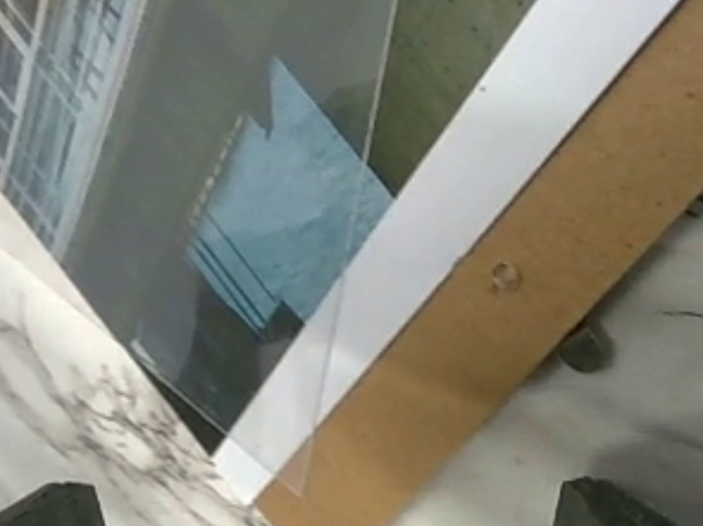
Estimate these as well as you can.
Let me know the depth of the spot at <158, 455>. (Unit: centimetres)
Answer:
24.7
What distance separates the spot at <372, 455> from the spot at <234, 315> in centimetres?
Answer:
4.0
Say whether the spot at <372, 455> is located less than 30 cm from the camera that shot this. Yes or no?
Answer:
yes
